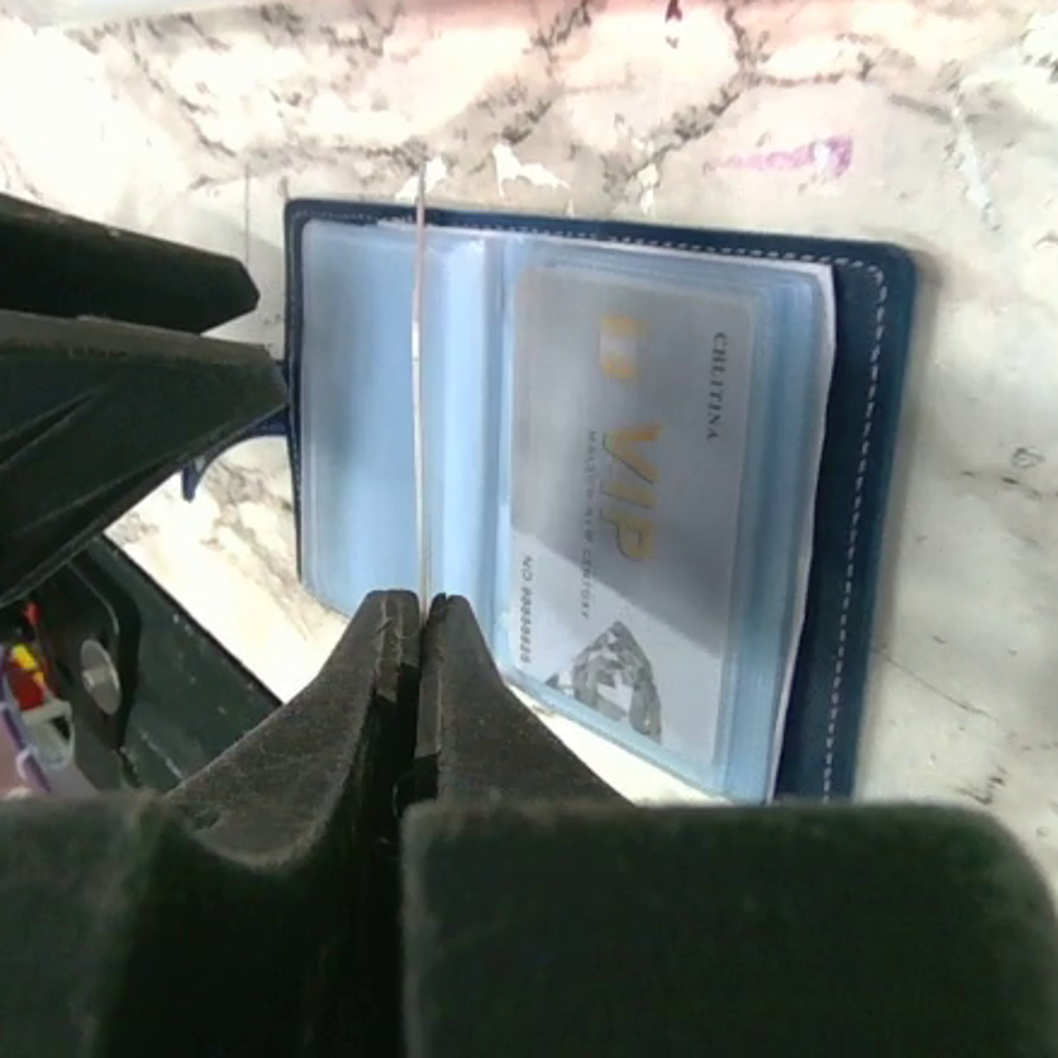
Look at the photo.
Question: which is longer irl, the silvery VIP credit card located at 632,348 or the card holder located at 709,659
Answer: The card holder.

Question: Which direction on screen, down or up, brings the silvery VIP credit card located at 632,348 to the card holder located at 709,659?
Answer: Down.

